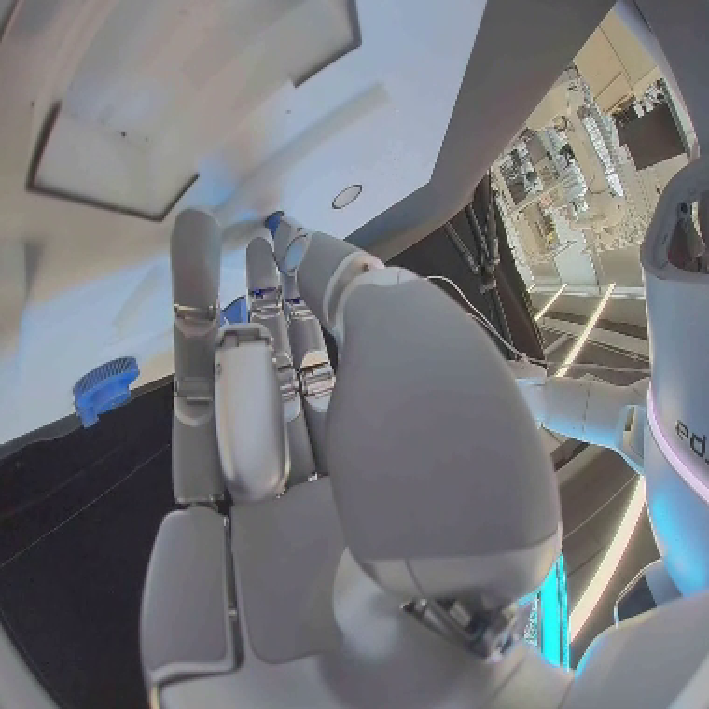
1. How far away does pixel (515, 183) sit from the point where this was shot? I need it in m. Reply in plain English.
Looking through the camera, pixel (515, 183) is about 2.487 metres away.
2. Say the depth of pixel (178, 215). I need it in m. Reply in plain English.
Seen from the camera, pixel (178, 215) lies at a depth of 0.080 metres.
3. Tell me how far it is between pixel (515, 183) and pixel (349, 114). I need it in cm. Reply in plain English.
The distance of pixel (515, 183) from pixel (349, 114) is about 355.4 centimetres.
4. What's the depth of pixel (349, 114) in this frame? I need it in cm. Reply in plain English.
Pixel (349, 114) is at a depth of 8.3 centimetres.
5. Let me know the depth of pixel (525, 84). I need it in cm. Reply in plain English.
Pixel (525, 84) lies at roughly 11.5 centimetres from the camera.
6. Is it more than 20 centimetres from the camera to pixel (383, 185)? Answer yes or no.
No.
